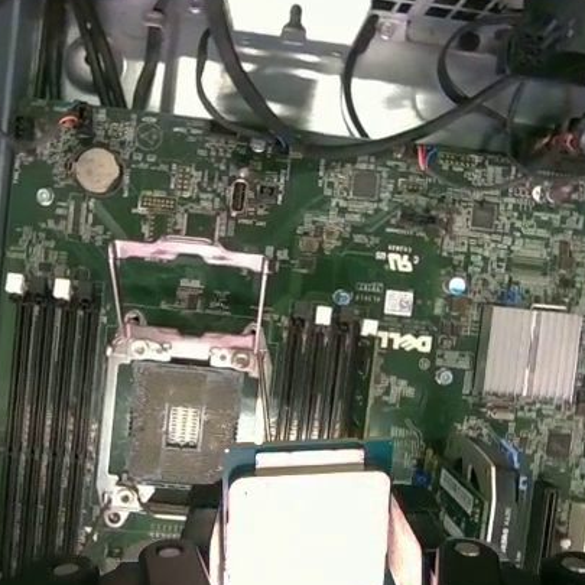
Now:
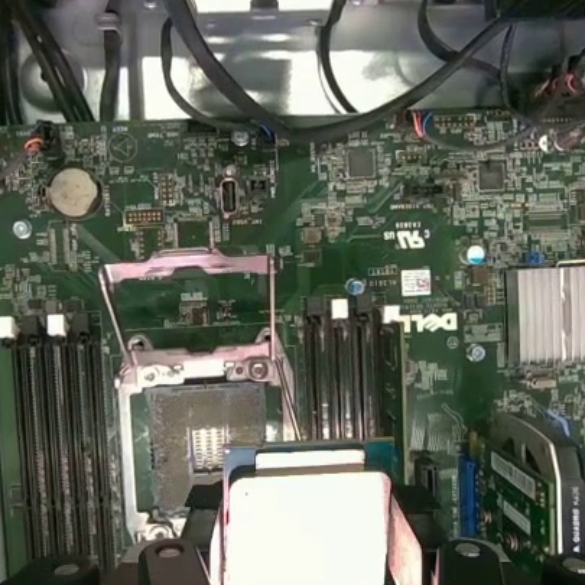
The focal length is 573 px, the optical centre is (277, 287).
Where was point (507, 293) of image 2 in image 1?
[482, 326]
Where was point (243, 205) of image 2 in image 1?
[250, 207]
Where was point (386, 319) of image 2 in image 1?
[364, 332]
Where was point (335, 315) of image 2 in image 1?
[319, 321]
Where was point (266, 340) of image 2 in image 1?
[252, 333]
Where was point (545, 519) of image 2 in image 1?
[476, 533]
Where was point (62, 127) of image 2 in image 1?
[96, 109]
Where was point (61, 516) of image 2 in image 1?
[37, 466]
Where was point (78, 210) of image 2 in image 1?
[99, 187]
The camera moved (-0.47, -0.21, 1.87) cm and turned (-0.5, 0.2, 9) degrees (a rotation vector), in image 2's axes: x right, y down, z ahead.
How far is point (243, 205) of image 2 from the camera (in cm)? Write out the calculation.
Same point in image 1: (250, 207)
Lens distortion: small
With the camera's turn undone = (250, 207) rotated by (0.5, -0.2, -9) degrees = (235, 207)
Disparity in x = 235 - 243 = -8 px, too small to triangulate
Estimated depth ≈ 25.0 cm
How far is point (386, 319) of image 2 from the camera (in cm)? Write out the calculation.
Same point in image 1: (364, 332)
Lens distortion: small
With the camera's turn undone = (364, 332) rotated by (0.5, -0.2, -9) degrees = (367, 313)
Disparity in x = 367 - 386 = -19 px
Pixels from centre = 367 - 277 = 90 px
Depth = (focal length * move right - pixels from centre * move ahead) / disparity = (573 * (-0.47) - 90 * 1.87) / (-19) = (-269.31 - 168.3) / (-19) = -437.61 / (-19) = 23.0 cm
